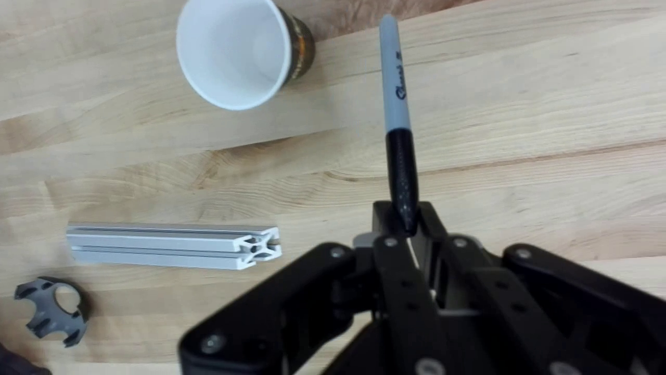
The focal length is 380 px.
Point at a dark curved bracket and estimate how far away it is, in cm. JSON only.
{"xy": [54, 311], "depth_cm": 55.2}
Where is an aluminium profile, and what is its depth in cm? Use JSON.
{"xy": [171, 246], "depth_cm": 44.2}
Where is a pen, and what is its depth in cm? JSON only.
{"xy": [395, 88], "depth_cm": 18.4}
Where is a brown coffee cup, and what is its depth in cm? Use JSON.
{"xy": [302, 44], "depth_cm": 30.7}
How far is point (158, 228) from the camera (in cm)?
47.2
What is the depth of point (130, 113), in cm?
44.0
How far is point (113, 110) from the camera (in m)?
0.45
